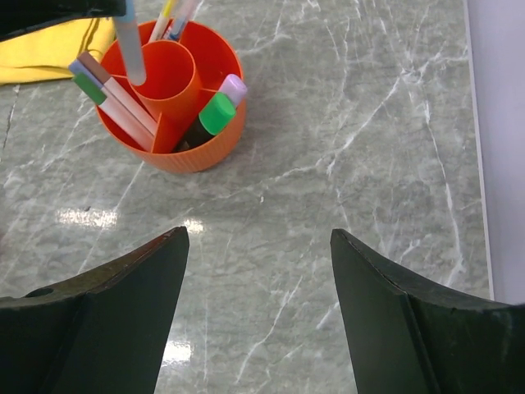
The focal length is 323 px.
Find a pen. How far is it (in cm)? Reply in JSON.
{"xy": [130, 43], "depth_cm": 21.0}
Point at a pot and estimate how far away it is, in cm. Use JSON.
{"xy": [176, 157], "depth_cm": 30.8}
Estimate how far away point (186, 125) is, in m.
0.330
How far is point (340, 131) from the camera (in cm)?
40.3
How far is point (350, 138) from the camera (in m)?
0.400
